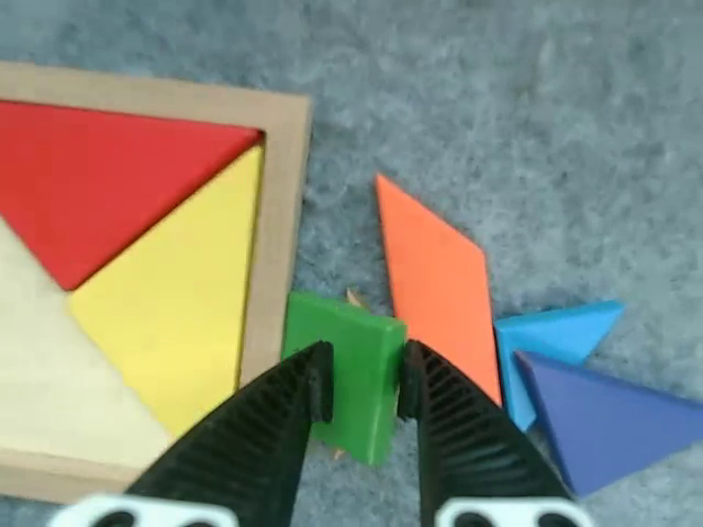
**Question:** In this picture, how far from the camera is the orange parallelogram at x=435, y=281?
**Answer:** 13.2 cm

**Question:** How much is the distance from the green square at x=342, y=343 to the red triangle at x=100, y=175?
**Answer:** 7.8 cm

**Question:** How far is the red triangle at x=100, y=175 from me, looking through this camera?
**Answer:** 13.2 cm

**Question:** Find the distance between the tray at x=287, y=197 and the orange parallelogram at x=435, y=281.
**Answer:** 4.5 cm

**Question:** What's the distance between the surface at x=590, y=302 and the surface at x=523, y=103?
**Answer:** 5.8 cm

